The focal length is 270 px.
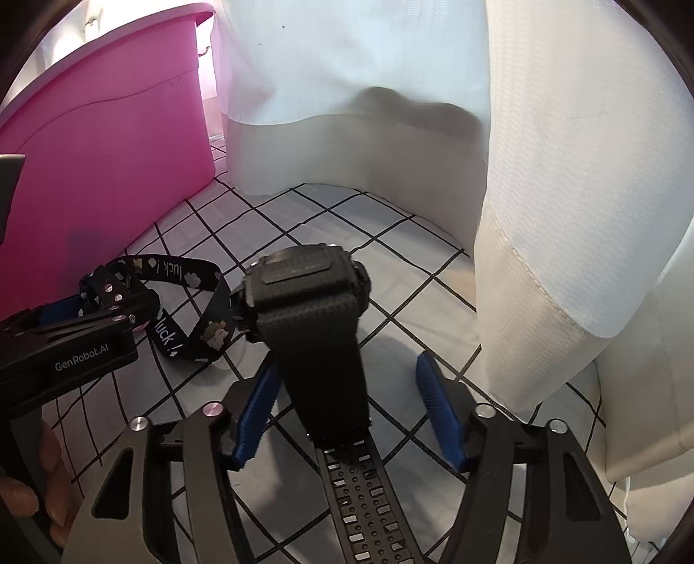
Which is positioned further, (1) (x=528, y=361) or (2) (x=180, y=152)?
(2) (x=180, y=152)

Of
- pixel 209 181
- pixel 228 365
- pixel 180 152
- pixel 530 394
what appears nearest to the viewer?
pixel 530 394

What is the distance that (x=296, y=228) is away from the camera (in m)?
0.18

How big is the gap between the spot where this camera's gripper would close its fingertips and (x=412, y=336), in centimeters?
3.5

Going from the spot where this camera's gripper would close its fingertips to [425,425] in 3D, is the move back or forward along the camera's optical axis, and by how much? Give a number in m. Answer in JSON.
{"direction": "back", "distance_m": 0.025}

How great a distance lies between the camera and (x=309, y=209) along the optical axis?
7.65 inches

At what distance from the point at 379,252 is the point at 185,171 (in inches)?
7.65

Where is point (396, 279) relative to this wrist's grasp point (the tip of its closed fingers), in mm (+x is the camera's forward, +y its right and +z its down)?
(24, 26, -46)

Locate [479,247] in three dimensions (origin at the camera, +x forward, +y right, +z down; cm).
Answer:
(11.6, 6.2, -2.4)

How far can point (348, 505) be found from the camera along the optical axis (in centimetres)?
7.3

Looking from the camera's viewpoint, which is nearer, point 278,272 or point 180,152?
point 278,272

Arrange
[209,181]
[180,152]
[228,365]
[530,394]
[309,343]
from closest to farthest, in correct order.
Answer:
[309,343], [530,394], [228,365], [180,152], [209,181]

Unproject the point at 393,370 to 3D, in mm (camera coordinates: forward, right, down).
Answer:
(121, 20, 35)

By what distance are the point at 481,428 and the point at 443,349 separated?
6.2 centimetres

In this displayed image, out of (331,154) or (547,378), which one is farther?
(331,154)

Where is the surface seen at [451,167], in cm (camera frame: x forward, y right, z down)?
(14.6, 6.5, -8.2)

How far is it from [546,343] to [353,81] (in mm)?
195

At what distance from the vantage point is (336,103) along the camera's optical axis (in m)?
0.16

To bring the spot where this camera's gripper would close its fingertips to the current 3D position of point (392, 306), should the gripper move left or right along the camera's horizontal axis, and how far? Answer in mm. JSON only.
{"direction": "right", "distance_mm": 22}

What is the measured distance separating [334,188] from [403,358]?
155mm

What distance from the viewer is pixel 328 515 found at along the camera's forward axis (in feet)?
0.27

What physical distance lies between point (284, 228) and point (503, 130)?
15.1 cm

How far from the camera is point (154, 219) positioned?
19.2 centimetres

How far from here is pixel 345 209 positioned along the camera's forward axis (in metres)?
0.19

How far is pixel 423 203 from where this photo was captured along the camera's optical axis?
18.0 cm

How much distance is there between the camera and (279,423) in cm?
10.6

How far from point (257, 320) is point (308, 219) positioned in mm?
135
